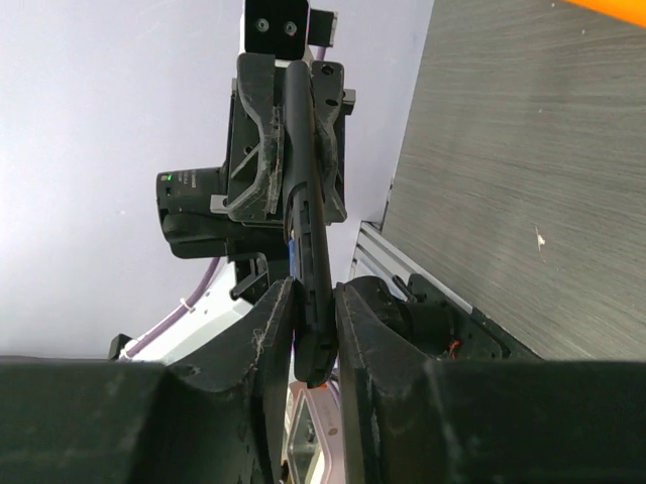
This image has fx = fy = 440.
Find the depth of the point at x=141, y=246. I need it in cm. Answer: 69.6 centimeters.
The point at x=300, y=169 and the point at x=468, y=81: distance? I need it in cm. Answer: 45.1 centimeters.
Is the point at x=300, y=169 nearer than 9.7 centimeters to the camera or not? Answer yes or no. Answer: No.
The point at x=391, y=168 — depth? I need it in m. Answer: 0.764 meters.
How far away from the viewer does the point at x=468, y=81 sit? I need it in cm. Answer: 53.5 centimeters.
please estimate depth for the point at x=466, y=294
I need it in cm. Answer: 50.5 centimeters.
